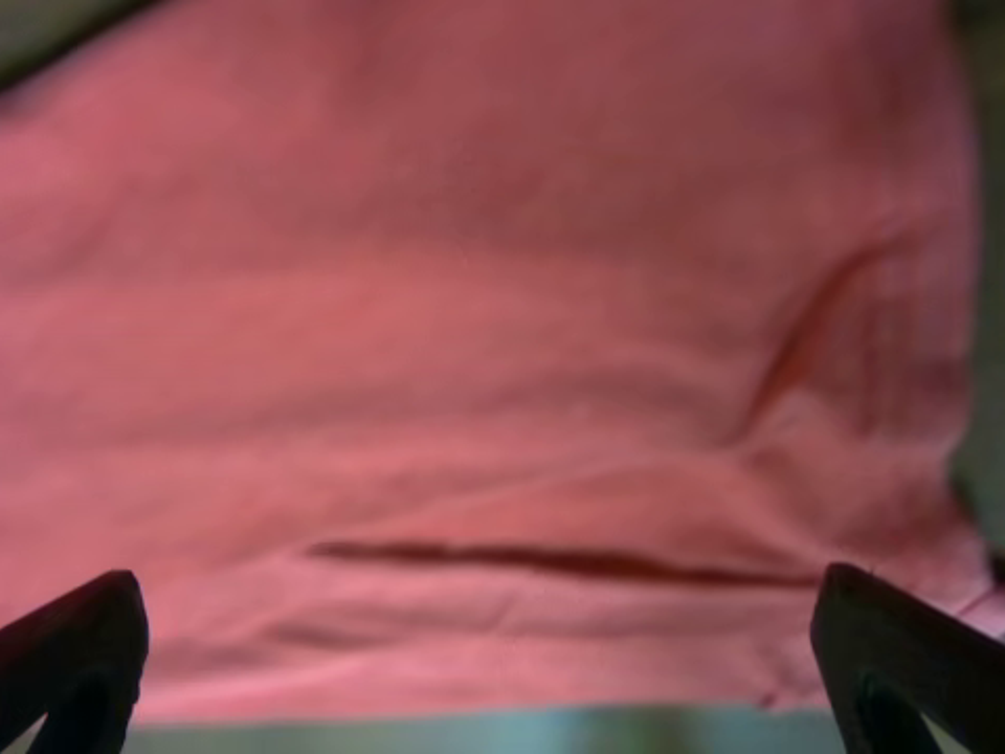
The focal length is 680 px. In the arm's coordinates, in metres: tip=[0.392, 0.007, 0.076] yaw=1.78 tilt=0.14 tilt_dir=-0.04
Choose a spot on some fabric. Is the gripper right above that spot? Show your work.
Fabric: at (403, 317)
Where the gripper would land: (488, 326)
Gap right in the picture ≈ -0.021 m
Gap up in the picture ≈ 0.002 m
Picture right, in the arm's axes = (cos(yaw), sin(yaw)) = (cos(1.78), sin(1.78)) = (-0.208, 0.978)
Picture up, in the arm's axes = (-sin(yaw), cos(yaw)) = (-0.978, -0.208)
Move = gap right * picture right + gap up * picture up = -0.021 * (-0.208, 0.978) + 0.002 * (-0.978, -0.208) = (0.002, -0.021) m
Goal = tip + move = (0.392, 0.007) + (0.002, -0.021) = (0.394, -0.014) m
Distance to move = sqrt(0.002^2 + (-0.021)^2) = 0.021 m
Lined up (within 0.02 m)? 0.021 >= 0.02, so no
